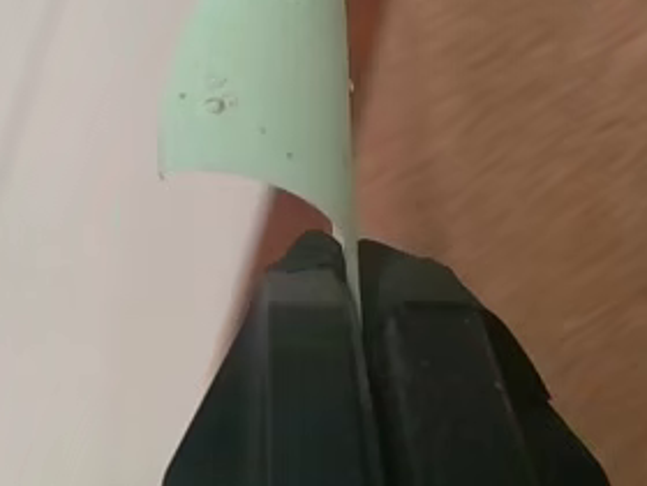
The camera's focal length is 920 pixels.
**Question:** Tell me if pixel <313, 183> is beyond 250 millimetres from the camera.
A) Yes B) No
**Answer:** B) No

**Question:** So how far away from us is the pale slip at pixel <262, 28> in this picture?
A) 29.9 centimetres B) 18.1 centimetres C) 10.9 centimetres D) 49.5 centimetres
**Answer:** C) 10.9 centimetres

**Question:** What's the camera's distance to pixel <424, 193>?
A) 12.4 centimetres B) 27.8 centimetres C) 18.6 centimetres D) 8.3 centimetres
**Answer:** C) 18.6 centimetres

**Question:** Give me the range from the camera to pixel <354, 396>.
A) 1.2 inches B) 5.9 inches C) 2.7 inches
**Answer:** C) 2.7 inches

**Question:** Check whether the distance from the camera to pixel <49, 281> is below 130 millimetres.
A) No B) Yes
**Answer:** A) No

